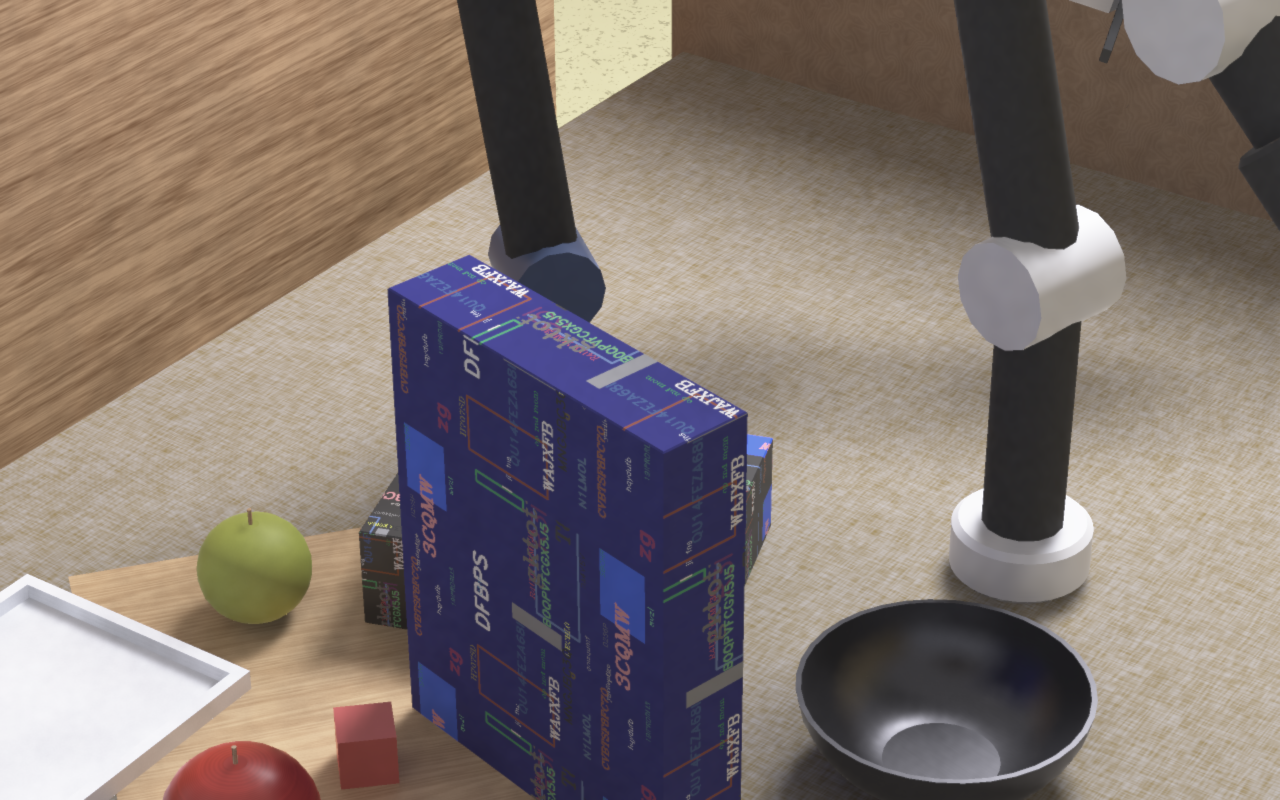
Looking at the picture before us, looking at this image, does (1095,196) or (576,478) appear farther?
(1095,196)

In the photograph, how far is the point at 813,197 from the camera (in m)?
2.108

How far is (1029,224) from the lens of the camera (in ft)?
5.118

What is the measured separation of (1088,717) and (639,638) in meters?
0.265

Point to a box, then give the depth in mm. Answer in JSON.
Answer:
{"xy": [567, 545], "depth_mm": 1399}

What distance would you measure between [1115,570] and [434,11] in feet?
2.779

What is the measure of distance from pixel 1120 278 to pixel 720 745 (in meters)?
0.370

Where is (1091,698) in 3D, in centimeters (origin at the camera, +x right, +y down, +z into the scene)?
(24.0, 15.9, 150.3)

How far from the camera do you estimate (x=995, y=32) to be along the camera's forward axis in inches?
60.08

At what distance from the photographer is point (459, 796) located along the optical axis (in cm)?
151.8

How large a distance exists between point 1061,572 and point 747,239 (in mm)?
483

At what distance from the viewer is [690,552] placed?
4.432ft

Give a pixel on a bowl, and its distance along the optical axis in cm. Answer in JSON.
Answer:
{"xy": [945, 701], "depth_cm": 157.4}

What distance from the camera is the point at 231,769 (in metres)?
1.417

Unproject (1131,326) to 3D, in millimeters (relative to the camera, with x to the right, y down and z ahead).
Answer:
(338, -51, 1943)

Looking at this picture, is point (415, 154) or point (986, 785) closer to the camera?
point (986, 785)

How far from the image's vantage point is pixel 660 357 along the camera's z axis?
1910 mm

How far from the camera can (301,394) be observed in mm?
1872

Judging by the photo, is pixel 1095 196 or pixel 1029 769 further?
pixel 1095 196
